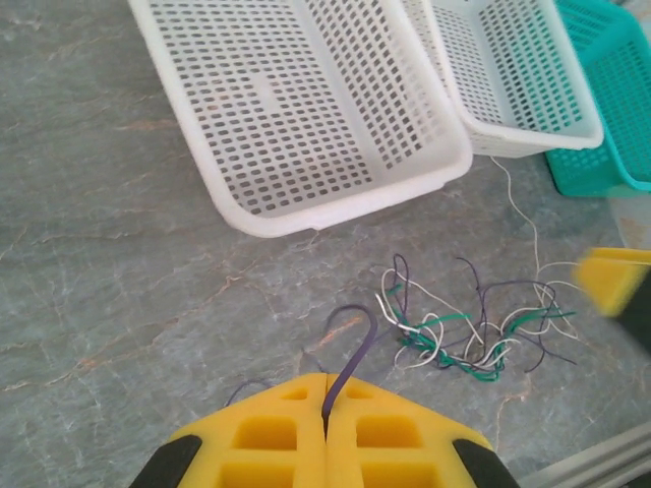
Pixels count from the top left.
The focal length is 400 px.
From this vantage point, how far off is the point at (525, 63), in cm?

~58.8 centimetres

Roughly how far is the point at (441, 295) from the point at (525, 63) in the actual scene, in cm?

~39.0 centimetres

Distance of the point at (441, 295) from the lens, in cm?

~45.3 centimetres

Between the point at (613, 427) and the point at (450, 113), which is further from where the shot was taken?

the point at (613, 427)

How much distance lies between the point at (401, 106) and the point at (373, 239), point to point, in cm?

~14.4 centimetres

